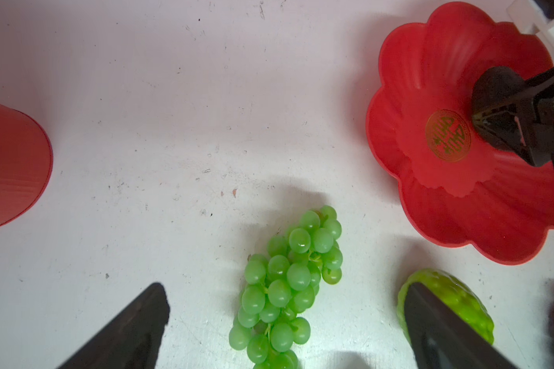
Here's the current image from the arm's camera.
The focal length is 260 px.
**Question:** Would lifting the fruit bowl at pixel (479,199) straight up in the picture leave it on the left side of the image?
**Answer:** no

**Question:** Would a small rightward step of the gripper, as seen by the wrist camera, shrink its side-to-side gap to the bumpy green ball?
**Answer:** yes

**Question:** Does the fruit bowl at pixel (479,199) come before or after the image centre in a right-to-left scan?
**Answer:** before

